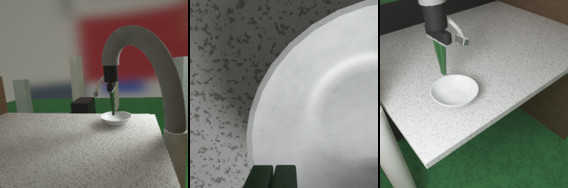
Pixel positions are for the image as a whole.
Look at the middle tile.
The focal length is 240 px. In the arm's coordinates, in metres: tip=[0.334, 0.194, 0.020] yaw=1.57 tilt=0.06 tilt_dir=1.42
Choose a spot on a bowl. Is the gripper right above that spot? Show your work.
Bowl: at (360, 98)
Where the gripper would land: (280, 126)
Gap right in the picture ≈ 0.057 m
Gap up in the picture ≈ 0.011 m
Picture right, in the arm's axes = (cos(yaw), sin(yaw)) = (cos(1.57), sin(1.57)) = (0.001, 1.000)
Picture up, in the arm's axes = (-sin(yaw), cos(yaw)) = (-1.000, 0.001)
Move = gap right * picture right + gap up * picture up = 0.057 * (0.001, 1.000) + 0.011 * (-1.000, 0.001) = (-0.011, 0.057) m
New position = tip + move = (0.334, 0.194) + (-0.011, 0.057) = (0.323, 0.251) m
Length of the move = sqrt((-0.011)^2 + 0.057^2) = 0.058 m
Lined up (within 0.02 m)? 0.058 >= 0.02, so no
